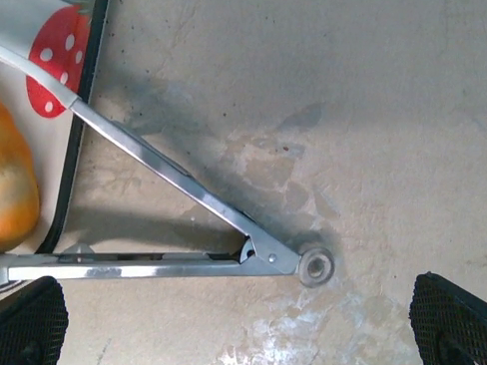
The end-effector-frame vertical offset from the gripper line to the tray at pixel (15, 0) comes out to fifty-two millimetres up.
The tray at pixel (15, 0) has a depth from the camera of two hundred twenty-five millimetres.
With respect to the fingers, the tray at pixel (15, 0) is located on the left.
